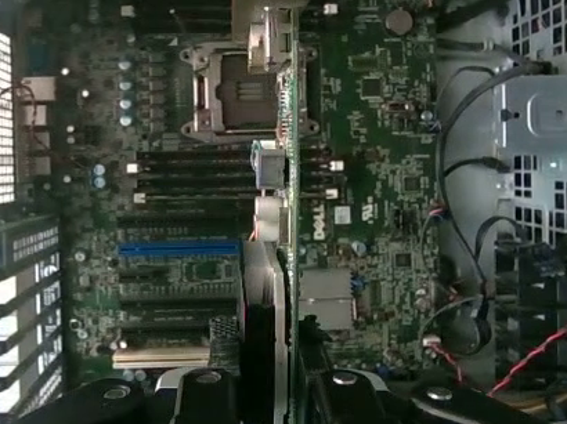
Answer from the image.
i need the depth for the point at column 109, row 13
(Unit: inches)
15.2 in
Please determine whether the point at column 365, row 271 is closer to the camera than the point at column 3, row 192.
no
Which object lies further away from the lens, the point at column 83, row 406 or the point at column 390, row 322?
the point at column 390, row 322
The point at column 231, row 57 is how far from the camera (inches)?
15.6 in
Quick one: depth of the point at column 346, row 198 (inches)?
16.4 in
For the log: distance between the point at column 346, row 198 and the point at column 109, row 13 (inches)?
8.8 in
